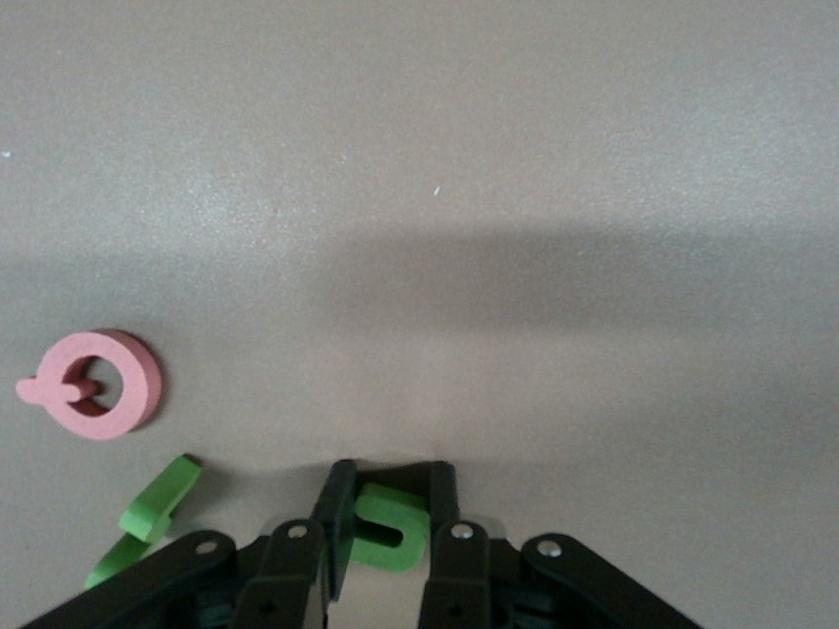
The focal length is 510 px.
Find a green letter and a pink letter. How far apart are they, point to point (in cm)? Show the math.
Green letter: pixel (392, 531), depth ≈ 15.5 cm
Pink letter: pixel (98, 384), depth ≈ 15.5 cm
Gap in the image plane ≈ 10.1 cm
Depth gap = 15.5 − 15.5 = 0.0 cm
Total distance = √(gap in the image plane² + depth gap²) = √(10.1² + 0.0²) = 10.1 cm
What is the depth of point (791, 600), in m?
0.165
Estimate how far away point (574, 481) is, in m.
0.159
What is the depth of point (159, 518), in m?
0.139
